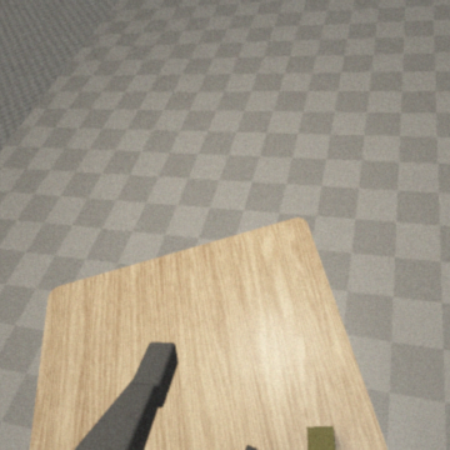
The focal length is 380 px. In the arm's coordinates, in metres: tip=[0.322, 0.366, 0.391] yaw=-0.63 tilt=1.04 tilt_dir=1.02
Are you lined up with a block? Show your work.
Block: at (320, 438)
Where the gripper would land if lowered straight down: (336, 436)
Gap right in the picture ≈ -0.014 m
Gap up in the picture ≈ -0.004 m
Picture right, in the arm's axes = (cos(yaw), sin(yaw)) = (cos(-0.63), sin(-0.63)) = (0.808, -0.589)
Picture up, in the arm's axes = (-sin(yaw), cos(yaw)) = (0.589, 0.808)
Move = gap right * picture right + gap up * picture up = -0.014 * (0.808, -0.589) + (-0.004) * (0.589, 0.808) = (-0.014, 0.005) m
Target = tip + move = (0.322, 0.366) + (-0.014, 0.005) = (0.308, 0.371) m
Length of the move = sqrt((-0.014)^2 + 0.005^2) = 0.015 m
Lined up (within 0.02 m)? 0.015 < 0.02, so yes
